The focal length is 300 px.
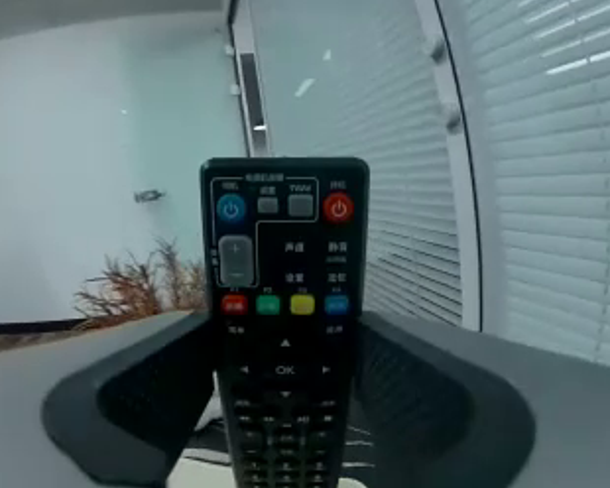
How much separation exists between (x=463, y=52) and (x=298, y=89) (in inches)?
25.37

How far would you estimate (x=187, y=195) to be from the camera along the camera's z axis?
213.1 cm

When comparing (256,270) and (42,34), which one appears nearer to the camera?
(256,270)

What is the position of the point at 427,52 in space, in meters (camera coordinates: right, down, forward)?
(0.171, -0.247, 0.331)

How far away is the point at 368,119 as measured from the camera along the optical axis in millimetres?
541

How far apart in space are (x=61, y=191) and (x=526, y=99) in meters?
2.620

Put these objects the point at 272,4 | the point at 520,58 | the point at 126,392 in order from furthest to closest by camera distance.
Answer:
the point at 272,4 → the point at 520,58 → the point at 126,392

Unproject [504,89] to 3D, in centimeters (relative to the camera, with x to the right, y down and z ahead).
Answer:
(22.9, -16.1, 27.3)

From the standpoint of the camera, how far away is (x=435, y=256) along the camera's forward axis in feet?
1.543

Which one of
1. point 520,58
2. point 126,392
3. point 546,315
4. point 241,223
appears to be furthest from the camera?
point 546,315

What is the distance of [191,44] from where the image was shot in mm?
1867

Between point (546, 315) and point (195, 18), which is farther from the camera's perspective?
point (195, 18)

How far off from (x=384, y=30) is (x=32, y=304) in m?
2.964

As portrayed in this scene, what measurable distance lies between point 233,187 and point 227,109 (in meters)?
2.295

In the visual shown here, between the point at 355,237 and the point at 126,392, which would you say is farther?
the point at 355,237

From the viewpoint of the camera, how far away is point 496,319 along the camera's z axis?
1.258 ft

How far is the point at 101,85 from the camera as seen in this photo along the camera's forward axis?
5.719 ft

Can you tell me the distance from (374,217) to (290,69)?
0.601 metres

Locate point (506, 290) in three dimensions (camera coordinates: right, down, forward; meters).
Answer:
(0.259, 0.069, 0.359)

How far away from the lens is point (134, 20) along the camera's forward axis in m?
1.690

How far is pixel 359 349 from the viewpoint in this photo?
97 mm

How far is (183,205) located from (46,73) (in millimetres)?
1568

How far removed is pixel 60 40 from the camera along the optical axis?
1.543 meters
